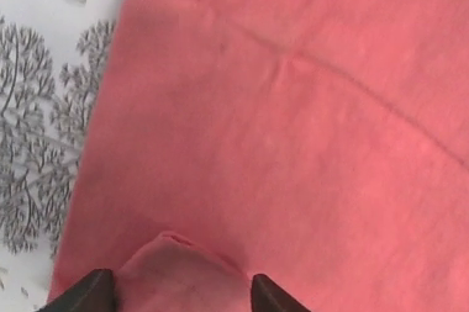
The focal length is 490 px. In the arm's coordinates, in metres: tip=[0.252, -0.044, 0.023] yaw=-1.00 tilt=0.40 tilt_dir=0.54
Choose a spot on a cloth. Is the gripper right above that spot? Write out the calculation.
Cloth: at (342, 106)
Spot straight below the gripper: (178, 270)
Error right in the picture ≈ 0.044 m
Error up in the picture ≈ 0.054 m
Picture right, in the arm's axes = (cos(yaw), sin(yaw)) = (cos(-1.00), sin(-1.00)) = (0.540, -0.841)
Picture up, in the arm's axes = (-sin(yaw), cos(yaw)) = (0.841, 0.540)
Move = error right × picture right + error up × picture up = 0.044 × (0.540, -0.841) + 0.054 × (0.841, 0.540) = (0.069, -0.008) m
Goal = tip + move = (0.252, -0.044) + (0.069, -0.008) = (0.321, -0.052) m
Length of the move = √(0.069² + (-0.008)²) = 0.069 m
Lined up (within 0.02 m)? 0.069 ≥ 0.02, so no
